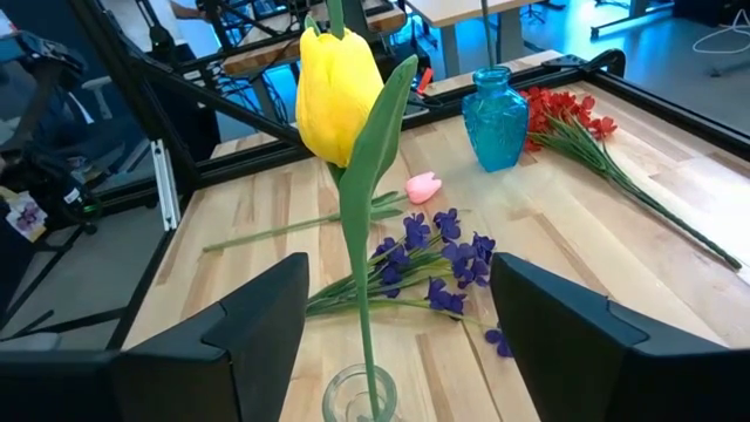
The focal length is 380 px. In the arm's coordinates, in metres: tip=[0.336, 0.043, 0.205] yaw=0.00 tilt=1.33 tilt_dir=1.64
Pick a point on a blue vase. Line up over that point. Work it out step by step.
Blue vase: pixel (493, 109)
Where the gripper would land: below the image
Error right in the image ≈ 0.108 m
Error up in the image ≈ 0.369 m
Image right, in the arm's axes = (cos(yaw), sin(yaw)) = (cos(0.00), sin(0.00)) = (1.000, 0.000)
Image up, in the arm's axes = (-sin(yaw), cos(yaw)) = (0.000, 1.000)
Move = error right · image right + error up · image up = 0.108 · (1.000, 0.000) + 0.369 · (0.000, 1.000) = (0.108, 0.369) m
Goal = tip + move = (0.336, 0.043) + (0.108, 0.369) = (0.444, 0.412) m
Distance to move = √(0.108² + 0.369²) = 0.384 m
Lined up to begin with (within 0.02 m)? 0.384 ≥ 0.02, so no
